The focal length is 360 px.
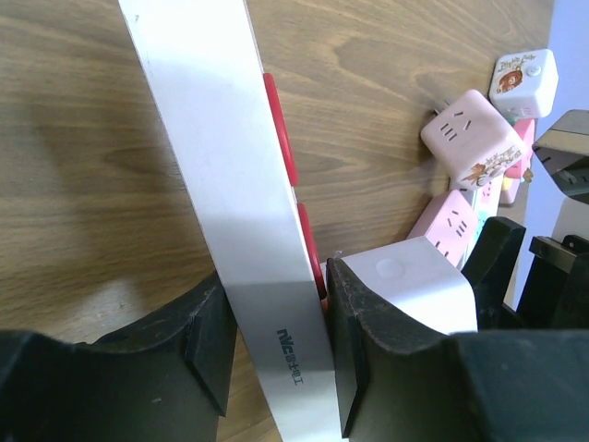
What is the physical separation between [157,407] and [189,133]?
0.06 metres

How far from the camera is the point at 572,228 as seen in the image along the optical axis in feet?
0.59

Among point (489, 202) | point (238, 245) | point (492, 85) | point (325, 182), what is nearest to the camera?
point (238, 245)

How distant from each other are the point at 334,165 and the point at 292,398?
0.506ft

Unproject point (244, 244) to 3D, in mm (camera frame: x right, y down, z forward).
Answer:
(-15, 7, 108)

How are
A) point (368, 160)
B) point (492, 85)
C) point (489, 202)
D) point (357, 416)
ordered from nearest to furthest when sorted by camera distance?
point (357, 416), point (368, 160), point (489, 202), point (492, 85)

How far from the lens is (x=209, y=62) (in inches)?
3.51

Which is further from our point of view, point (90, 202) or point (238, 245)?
point (90, 202)

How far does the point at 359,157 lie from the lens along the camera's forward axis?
0.26m

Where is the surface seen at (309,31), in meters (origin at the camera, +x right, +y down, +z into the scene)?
(0.009, -0.110, 0.211)

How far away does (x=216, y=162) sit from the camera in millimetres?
98

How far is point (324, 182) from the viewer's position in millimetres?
239

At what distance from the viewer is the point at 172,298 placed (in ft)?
0.56

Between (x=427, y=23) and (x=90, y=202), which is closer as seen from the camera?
(x=90, y=202)

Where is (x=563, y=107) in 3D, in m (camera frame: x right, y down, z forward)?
(0.455, -0.191, 0.603)

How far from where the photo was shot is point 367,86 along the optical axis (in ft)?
0.84

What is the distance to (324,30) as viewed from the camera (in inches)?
8.63

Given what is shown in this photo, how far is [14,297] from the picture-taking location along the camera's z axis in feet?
0.42

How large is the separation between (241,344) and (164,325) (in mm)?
134

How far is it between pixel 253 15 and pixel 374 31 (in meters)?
0.11

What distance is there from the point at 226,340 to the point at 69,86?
0.351 ft

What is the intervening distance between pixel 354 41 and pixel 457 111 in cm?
11.3

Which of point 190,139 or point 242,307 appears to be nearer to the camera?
point 190,139
